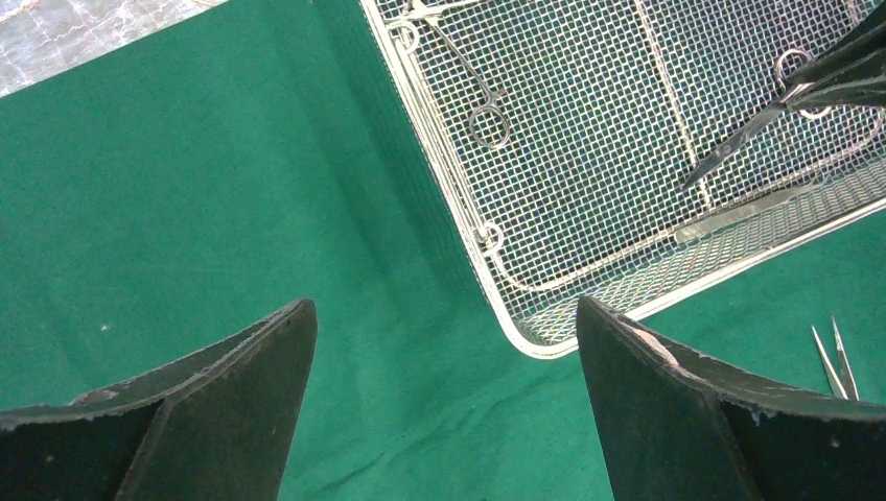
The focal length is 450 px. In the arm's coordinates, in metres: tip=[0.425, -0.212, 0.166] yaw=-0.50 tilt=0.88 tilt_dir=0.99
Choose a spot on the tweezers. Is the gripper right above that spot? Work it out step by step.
Tweezers: at (847, 381)
Spot straight below the gripper: (425, 278)
Gap right in the picture ≈ 0.315 m
Gap up in the picture ≈ -0.083 m
Picture right, in the arm's axes = (cos(yaw), sin(yaw)) = (cos(-0.50), sin(-0.50)) = (0.878, -0.479)
Picture up, in the arm's axes = (-sin(yaw), cos(yaw)) = (0.479, 0.878)
Move = gap right × picture right + gap up × picture up = 0.315 × (0.878, -0.479) + (-0.083) × (0.479, 0.878) = (0.237, -0.224) m
New position = tip + move = (0.425, -0.212) + (0.237, -0.224) = (0.662, -0.436) m
Distance to move = √(0.237² + (-0.224)²) = 0.326 m
Lined up (within 0.02 m)? 0.326 ≥ 0.02, so no
